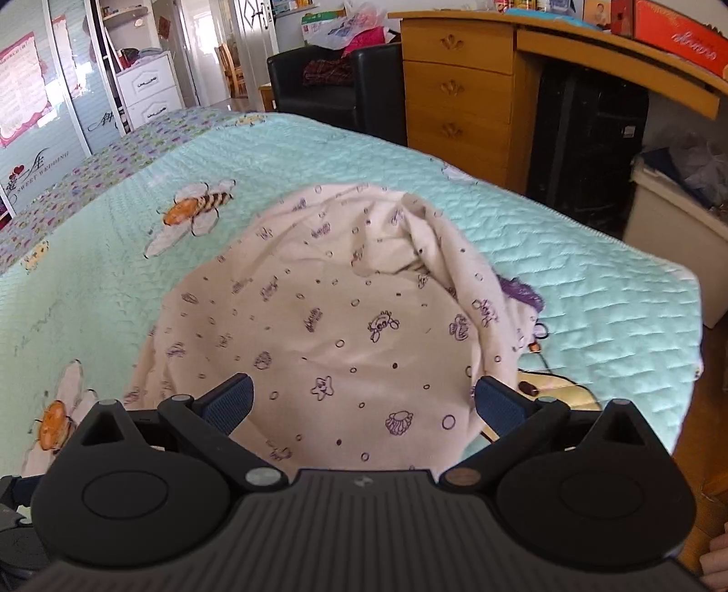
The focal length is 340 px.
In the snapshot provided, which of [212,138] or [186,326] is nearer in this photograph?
[186,326]

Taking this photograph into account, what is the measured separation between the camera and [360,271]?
9.25 inches

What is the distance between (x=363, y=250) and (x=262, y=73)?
2.635 meters

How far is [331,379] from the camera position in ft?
0.588

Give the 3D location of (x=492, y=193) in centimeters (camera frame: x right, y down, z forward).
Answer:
(13.5, -11.1, 33.2)

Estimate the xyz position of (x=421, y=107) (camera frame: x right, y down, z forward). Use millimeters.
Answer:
(184, -639, 1003)

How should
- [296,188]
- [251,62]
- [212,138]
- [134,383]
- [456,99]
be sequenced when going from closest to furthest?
[134,383], [296,188], [212,138], [456,99], [251,62]

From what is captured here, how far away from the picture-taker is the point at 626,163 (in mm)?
788

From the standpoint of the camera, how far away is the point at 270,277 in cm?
23.3

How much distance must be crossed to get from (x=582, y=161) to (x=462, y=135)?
1.265 ft

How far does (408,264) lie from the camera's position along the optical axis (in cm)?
24.2

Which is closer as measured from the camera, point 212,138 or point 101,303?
point 101,303

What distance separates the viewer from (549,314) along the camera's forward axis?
0.715 ft

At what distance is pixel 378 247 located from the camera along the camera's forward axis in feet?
0.810

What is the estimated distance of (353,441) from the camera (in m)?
0.155

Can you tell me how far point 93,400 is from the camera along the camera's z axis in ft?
0.698

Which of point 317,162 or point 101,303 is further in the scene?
point 317,162

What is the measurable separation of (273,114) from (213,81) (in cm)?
407.2

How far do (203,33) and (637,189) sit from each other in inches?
187.11

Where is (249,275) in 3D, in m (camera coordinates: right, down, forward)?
(-0.089, -0.017, 0.249)

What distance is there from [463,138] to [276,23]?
6.124ft

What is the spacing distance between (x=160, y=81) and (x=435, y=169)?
215.6cm

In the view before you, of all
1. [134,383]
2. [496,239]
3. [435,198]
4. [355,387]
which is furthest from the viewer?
[435,198]
